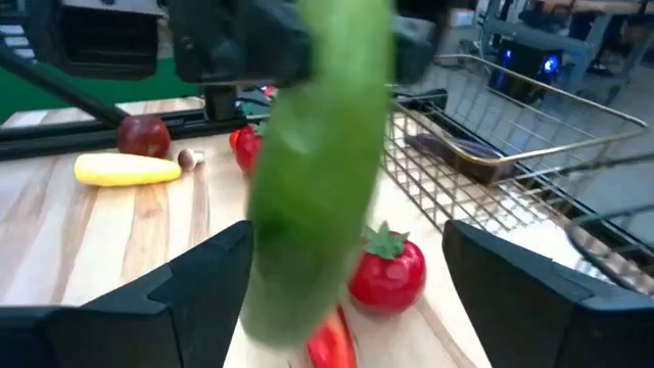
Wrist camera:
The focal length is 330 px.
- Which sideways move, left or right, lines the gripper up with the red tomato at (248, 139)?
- Left.
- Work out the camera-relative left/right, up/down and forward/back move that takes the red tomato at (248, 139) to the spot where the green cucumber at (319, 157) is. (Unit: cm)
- Right 9.5 cm / down 4.6 cm / back 32.3 cm.
